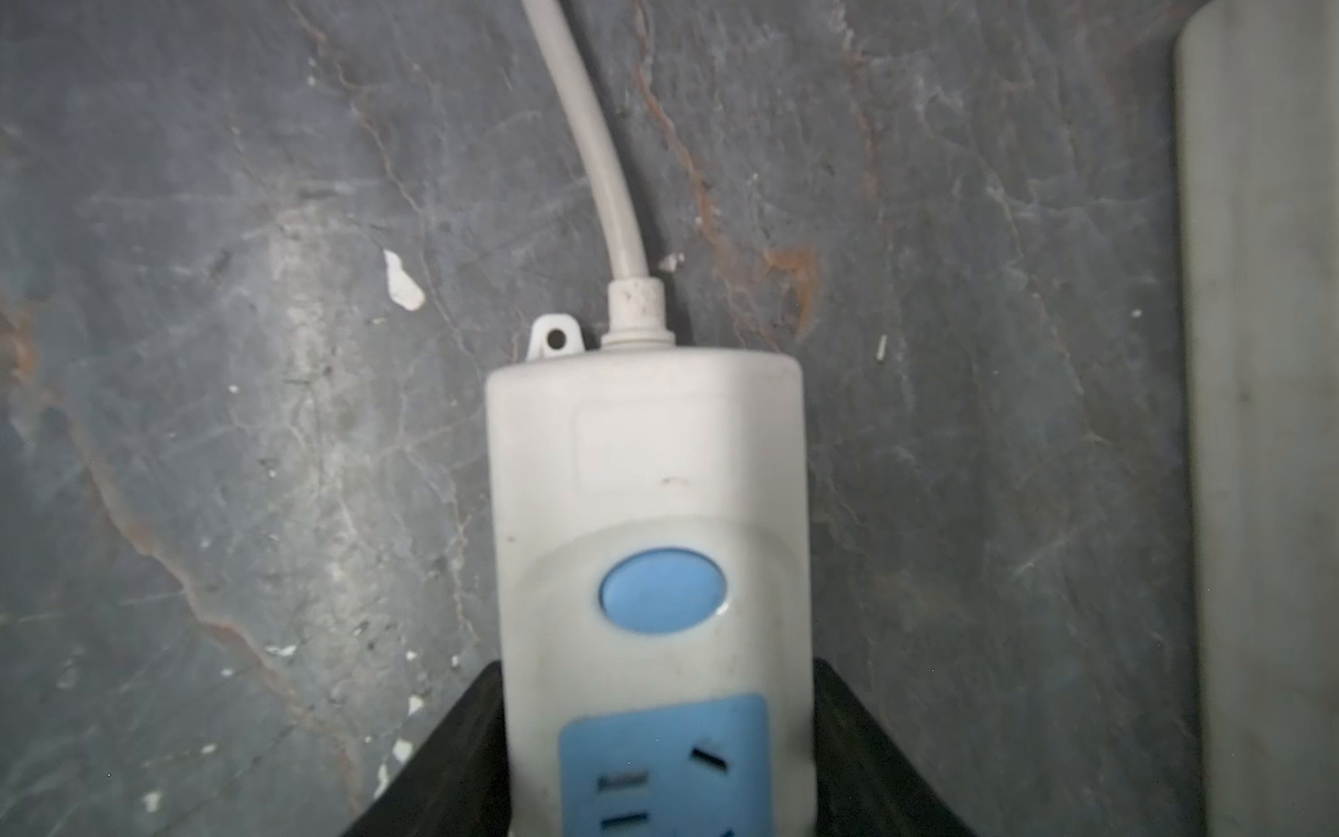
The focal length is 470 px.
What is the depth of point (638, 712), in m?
0.070
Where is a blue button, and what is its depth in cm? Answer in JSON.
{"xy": [664, 591], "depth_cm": 7.0}
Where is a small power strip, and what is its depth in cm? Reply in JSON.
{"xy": [646, 448], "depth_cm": 6.8}
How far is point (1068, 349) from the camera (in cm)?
11.6
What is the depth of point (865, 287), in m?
0.108
